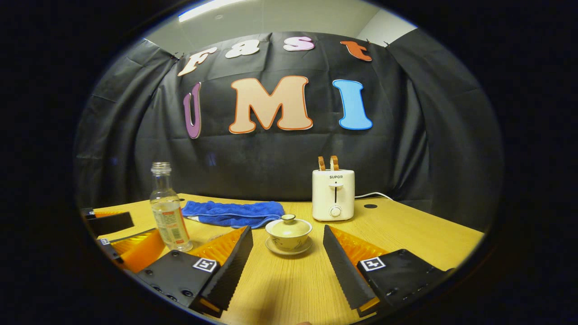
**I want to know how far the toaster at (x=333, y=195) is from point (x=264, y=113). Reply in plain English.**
Straight-line distance, the toaster at (x=333, y=195) to point (x=264, y=113): 50.1 cm.

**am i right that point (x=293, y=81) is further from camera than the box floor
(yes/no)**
I can't spot any box floor.

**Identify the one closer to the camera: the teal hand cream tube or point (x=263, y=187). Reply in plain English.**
The camera can't see the teal hand cream tube from here.

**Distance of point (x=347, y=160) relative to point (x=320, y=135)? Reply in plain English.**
Straight-line distance, point (x=320, y=135) to point (x=347, y=160): 17.8 cm.

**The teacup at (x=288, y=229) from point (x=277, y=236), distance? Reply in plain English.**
The distance separating the teacup at (x=288, y=229) and point (x=277, y=236) is roughly 2.4 cm.

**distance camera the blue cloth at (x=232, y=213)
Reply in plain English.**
Relative to the camera, the blue cloth at (x=232, y=213) sits at a depth of 40.2 cm.

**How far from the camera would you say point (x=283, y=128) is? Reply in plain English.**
Point (x=283, y=128) lies at roughly 63.4 cm from the camera.

